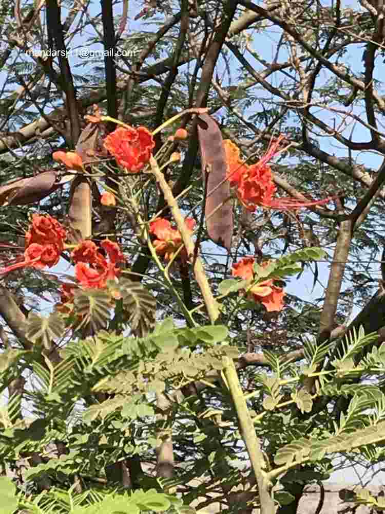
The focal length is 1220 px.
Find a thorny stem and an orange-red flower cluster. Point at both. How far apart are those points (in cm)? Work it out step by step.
Thorny stem: at (187, 241), depth ≈ 89.2 cm
Orange-red flower cluster: at (258, 180), depth ≈ 93.8 cm
Gap across the image ≈ 7.3 cm
Depth gap = 93.8 − 89.2 = 4.6 cm
Straight-line distance = √(gap across the image² + depth gap²) = √(7.3² + 4.6²) = 8.6 cm
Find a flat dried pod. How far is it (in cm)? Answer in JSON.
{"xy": [214, 180], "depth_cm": 89.4}
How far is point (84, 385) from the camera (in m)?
0.801
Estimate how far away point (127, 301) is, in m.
0.830
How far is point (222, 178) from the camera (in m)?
0.892
